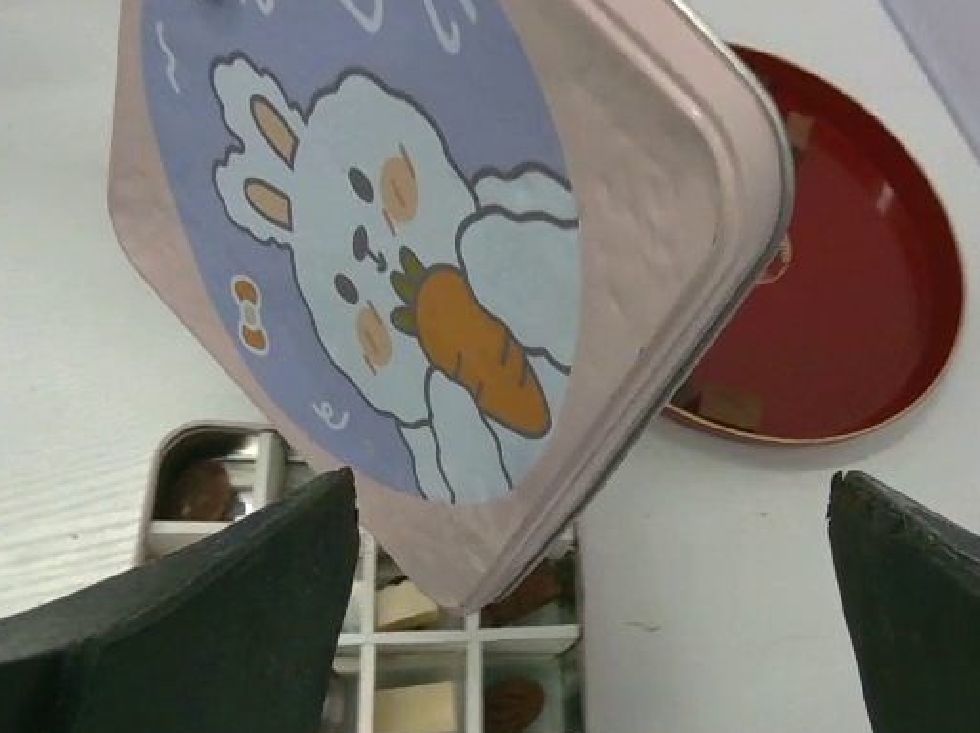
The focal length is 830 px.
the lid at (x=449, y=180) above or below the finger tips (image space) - above
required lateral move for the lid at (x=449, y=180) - left
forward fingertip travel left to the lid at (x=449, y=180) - 6.1 centimetres
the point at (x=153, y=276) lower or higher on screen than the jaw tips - higher
